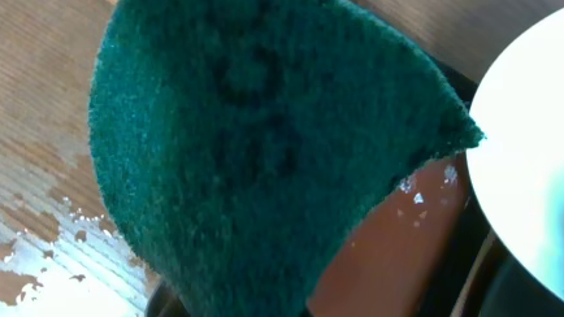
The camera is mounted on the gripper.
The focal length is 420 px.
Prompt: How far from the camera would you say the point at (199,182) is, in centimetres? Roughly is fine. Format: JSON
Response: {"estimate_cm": 7}

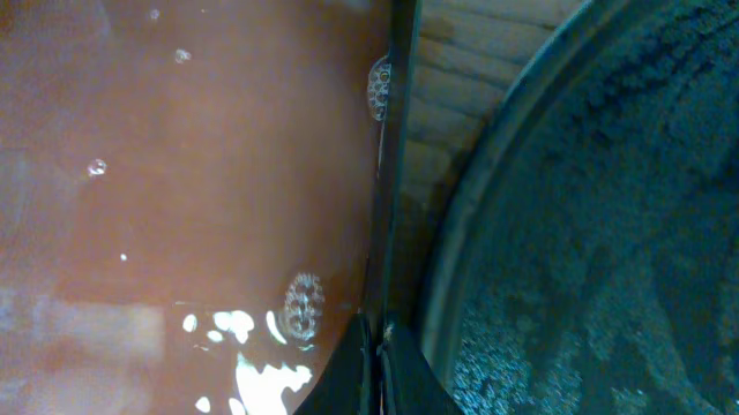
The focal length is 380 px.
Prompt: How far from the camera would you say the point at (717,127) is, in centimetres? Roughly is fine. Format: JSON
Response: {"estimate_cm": 13}

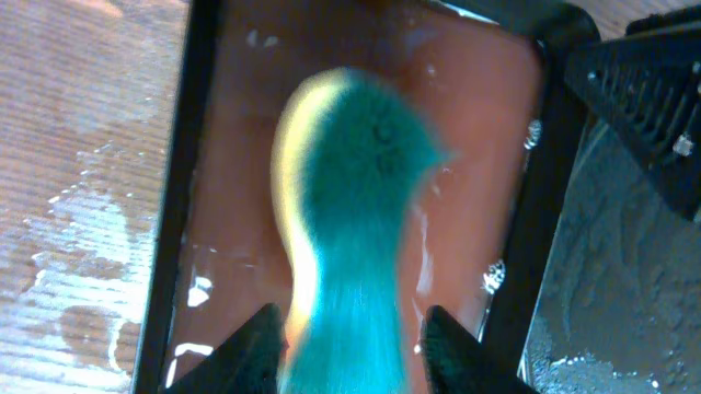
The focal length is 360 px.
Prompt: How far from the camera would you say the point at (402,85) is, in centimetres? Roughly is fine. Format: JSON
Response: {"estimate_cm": 19}

